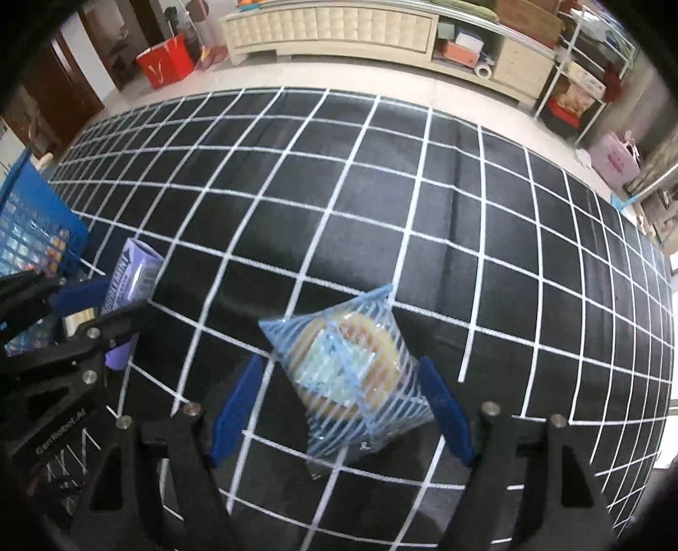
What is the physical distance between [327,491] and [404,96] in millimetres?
1217

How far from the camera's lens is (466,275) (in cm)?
14.5

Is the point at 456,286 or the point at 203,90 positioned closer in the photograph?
the point at 456,286

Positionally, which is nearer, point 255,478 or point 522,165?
point 255,478

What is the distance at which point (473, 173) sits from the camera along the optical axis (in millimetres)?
170

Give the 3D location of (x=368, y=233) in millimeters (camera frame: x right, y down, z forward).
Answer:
(17, -33, 155)

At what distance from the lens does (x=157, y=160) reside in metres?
0.195

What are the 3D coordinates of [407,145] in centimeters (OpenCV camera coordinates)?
(5.3, -11.3, 18.0)

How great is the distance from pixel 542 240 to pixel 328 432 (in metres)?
0.195

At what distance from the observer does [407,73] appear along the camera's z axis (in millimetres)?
925

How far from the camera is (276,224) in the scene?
160mm

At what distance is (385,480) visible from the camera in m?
0.111

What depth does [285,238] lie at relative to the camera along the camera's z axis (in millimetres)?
156

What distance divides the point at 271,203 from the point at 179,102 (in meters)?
0.267

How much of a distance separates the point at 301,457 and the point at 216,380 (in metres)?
0.064

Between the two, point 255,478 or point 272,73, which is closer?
point 255,478

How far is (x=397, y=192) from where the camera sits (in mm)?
165

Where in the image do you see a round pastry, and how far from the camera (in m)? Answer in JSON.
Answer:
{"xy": [349, 373], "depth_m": 0.110}
